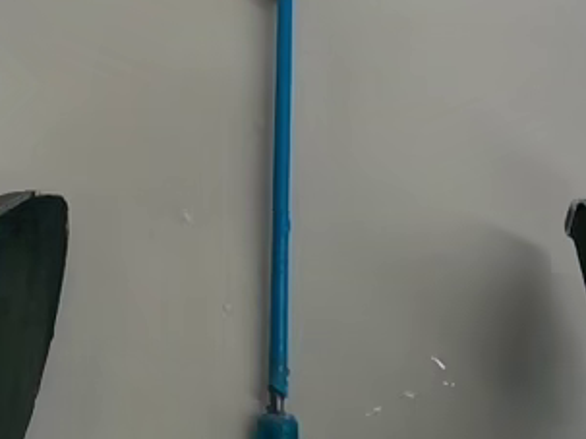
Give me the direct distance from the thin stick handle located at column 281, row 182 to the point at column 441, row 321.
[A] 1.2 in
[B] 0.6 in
A
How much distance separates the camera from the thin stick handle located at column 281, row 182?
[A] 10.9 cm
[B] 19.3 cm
A
